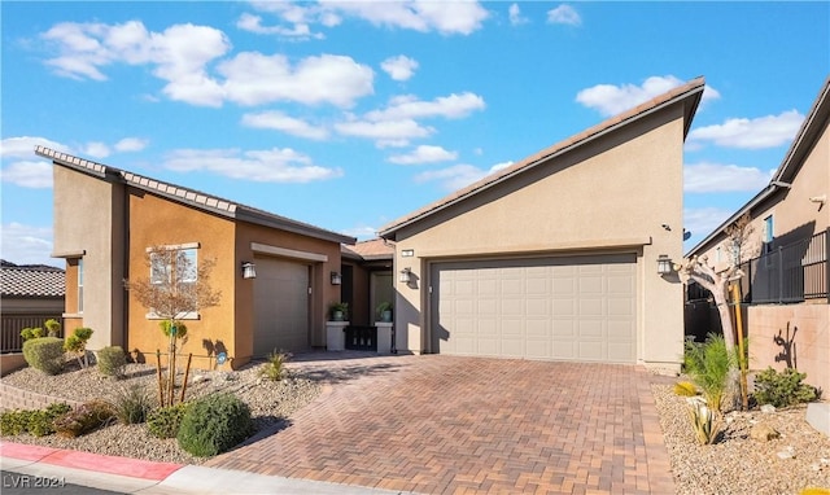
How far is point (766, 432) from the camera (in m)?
7.35
